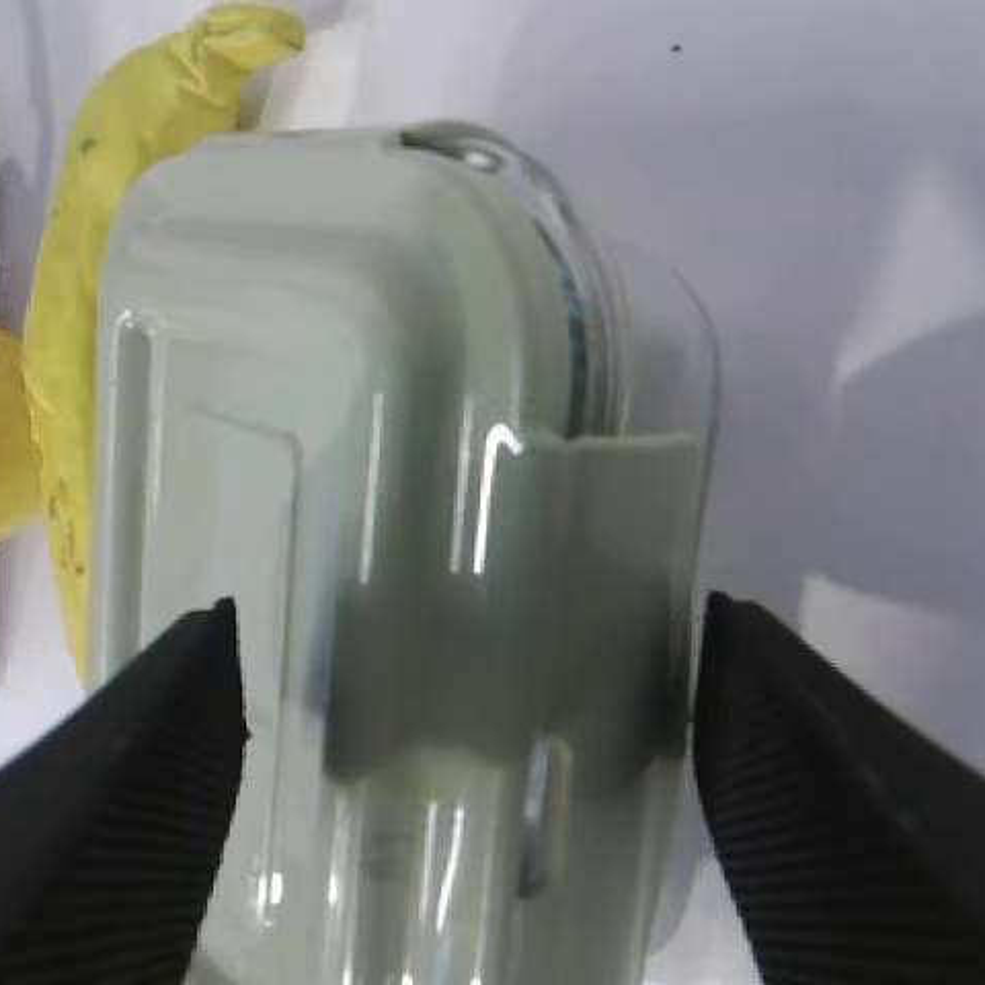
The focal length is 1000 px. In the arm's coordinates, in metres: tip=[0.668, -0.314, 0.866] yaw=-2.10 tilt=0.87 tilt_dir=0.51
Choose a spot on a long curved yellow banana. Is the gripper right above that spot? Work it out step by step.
Long curved yellow banana: at (167, 97)
Spot straight below the gripper: (464, 666)
Offset right in the picture ≈ -0.121 m
Offset up in the picture ≈ 0.102 m
Picture right, in the arm's axes = (cos(yaw), sin(yaw)) = (cos(-2.10), sin(-2.10)) = (-0.505, -0.863)
Picture up, in the arm's axes = (-sin(yaw), cos(yaw)) = (0.863, -0.505)
Move = offset right * picture right + offset up * picture up = -0.121 * (-0.505, -0.863) + 0.102 * (0.863, -0.505) = (0.149, 0.053) m
Goal = tip + move = (0.668, -0.314) + (0.149, 0.053) = (0.817, -0.261) m
Distance to move = sqrt(0.149^2 + 0.053^2) = 0.158 m
Lined up (within 0.02 m)? 0.158 >= 0.02, so no
